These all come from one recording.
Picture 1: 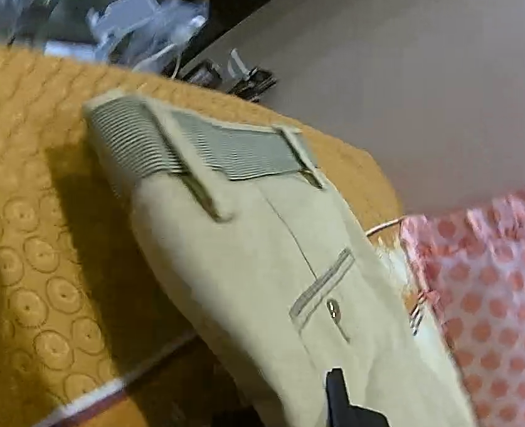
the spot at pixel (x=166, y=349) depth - 11.0 centimeters
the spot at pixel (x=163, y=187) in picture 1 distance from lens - 9.5 centimeters
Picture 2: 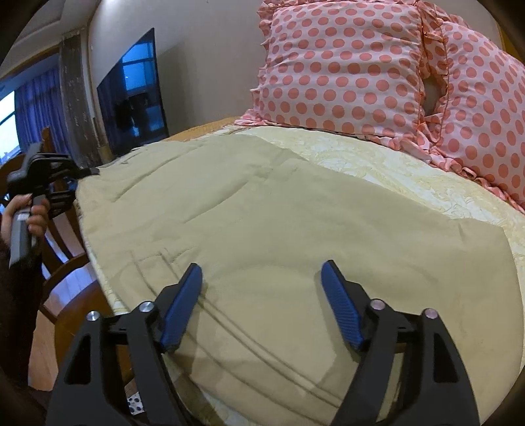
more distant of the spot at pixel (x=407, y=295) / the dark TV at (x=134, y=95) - the dark TV at (x=134, y=95)
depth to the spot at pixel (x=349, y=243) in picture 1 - 24.0 centimeters
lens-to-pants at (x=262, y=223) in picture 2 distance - 16.4 centimeters
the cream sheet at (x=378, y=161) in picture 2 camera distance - 26.9 centimeters
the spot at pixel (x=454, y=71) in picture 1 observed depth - 57.6 centimeters
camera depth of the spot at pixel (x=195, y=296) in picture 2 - 9.9 centimeters
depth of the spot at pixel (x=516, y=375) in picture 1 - 41.3 centimeters
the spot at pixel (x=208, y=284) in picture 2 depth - 11.9 centimeters
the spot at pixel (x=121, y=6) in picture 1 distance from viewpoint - 49.9 centimeters
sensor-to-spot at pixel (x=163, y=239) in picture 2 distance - 15.5 centimeters
